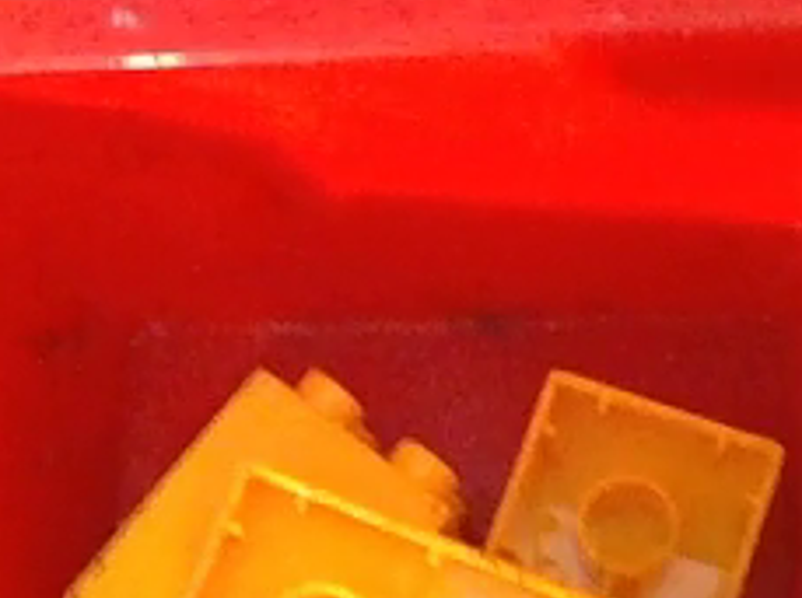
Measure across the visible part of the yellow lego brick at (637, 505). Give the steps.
True size ≈ 3.2 cm
Opposite edges: (516, 465), (755, 545)
Apparent size = √((755 − 516)² + (545 − 465)²) = 252 px
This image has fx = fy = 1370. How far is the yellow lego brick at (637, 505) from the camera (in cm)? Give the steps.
Distance = focal length × true size ÷ apparent size = 1370 × 3.2 ÷ 252 = 17.4 cm
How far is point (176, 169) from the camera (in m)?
0.16
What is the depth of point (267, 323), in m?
0.21
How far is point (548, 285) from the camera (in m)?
0.19
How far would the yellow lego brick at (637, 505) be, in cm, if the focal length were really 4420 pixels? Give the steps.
Distance = focal length × true size ÷ apparent size = 4420 × 3.2 ÷ 252 = 56.1 cm
